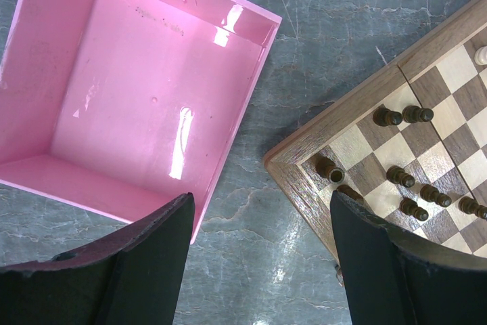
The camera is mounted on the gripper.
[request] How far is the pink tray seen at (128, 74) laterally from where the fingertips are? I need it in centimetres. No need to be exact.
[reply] 11 cm to the left
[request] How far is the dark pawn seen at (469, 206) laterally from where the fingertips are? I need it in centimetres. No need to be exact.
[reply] 19 cm to the right
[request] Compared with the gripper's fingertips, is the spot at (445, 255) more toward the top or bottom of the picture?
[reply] bottom
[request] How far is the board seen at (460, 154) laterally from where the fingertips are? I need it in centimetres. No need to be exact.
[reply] 18 cm to the right
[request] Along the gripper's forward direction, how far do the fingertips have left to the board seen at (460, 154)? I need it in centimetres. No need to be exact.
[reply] roughly 10 cm
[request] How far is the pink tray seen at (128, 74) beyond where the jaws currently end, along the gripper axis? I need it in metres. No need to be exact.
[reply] roughly 0.14 m
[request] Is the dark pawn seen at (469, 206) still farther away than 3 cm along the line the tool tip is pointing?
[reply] yes
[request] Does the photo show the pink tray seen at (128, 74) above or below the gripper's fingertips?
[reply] above
